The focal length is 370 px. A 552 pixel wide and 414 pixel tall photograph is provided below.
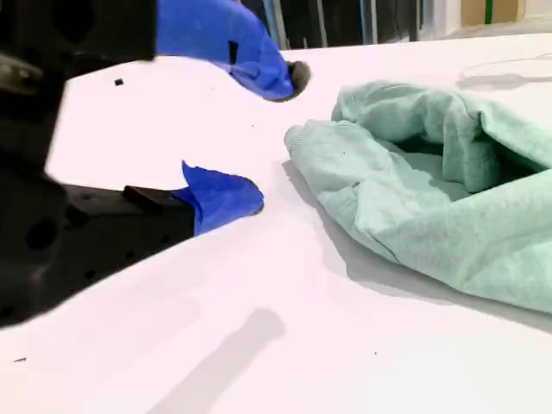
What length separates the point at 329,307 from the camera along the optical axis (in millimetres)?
124

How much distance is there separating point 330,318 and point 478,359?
42 millimetres

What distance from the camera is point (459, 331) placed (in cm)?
10.7

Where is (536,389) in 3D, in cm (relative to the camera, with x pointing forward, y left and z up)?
(9.0, -5.7, -5.0)

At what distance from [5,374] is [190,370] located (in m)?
0.07

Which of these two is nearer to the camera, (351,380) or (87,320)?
(351,380)

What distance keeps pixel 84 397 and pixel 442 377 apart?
0.10 metres

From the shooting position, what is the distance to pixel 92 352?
129 millimetres

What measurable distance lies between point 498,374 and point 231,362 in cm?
7.2

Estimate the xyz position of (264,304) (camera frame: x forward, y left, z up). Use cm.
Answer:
(13.1, 1.1, -4.1)

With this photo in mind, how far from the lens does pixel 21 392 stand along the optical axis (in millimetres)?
120

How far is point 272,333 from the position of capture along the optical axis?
4.71 inches

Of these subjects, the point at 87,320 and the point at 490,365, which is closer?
the point at 490,365

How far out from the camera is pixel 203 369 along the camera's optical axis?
113 millimetres

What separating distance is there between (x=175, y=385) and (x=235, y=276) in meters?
0.05

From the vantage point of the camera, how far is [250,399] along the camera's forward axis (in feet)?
0.33

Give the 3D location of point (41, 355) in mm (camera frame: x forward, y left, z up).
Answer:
(132, 88, -60)

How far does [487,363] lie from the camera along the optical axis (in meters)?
0.10

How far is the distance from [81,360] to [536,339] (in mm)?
139

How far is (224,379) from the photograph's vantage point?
0.356 ft
